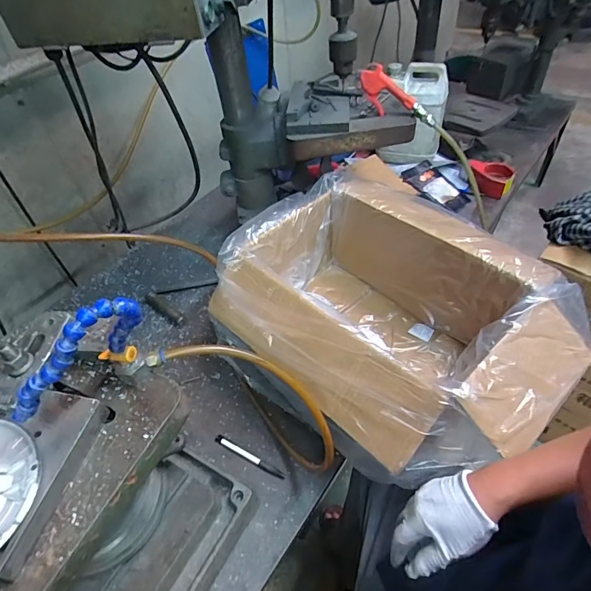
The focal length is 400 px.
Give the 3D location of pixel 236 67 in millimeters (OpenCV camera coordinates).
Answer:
(-118, -452, 802)

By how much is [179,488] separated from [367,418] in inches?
11.94

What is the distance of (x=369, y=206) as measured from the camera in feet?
2.54

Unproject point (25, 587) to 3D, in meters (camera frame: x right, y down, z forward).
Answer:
(-0.216, 0.234, 0.324)

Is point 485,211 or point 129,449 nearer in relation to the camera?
point 129,449

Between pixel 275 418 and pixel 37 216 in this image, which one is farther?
pixel 37 216

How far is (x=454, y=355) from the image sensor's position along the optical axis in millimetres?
768

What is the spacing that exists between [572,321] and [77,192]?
1186 mm

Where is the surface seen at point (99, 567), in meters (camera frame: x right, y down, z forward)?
(-0.255, 0.354, 0.526)

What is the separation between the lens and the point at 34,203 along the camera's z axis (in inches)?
39.92

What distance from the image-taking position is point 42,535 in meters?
0.35

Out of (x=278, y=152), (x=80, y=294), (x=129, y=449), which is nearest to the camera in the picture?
(x=129, y=449)

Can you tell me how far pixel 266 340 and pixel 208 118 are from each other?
1.13m

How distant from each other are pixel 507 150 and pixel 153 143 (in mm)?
1318

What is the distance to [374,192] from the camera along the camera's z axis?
811mm

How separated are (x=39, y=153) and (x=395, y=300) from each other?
931mm

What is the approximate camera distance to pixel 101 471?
0.38 meters

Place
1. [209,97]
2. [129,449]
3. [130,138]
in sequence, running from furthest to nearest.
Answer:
[209,97]
[130,138]
[129,449]

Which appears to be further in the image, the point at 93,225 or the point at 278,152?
the point at 93,225

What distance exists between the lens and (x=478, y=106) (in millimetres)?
1406

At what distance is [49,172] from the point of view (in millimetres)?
1038

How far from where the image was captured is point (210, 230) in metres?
1.14

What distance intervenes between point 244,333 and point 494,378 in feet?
1.24
